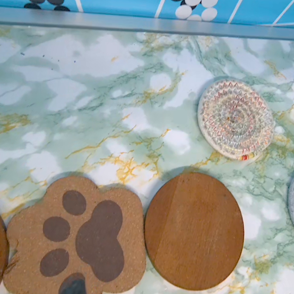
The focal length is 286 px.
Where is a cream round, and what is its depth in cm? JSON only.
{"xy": [236, 121], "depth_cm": 37.0}
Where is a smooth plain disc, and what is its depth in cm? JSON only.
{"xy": [194, 231], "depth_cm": 30.1}
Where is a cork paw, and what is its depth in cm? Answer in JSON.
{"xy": [79, 241], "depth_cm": 27.0}
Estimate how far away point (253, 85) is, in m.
0.409
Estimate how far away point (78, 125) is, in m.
0.313
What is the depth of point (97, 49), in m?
0.353
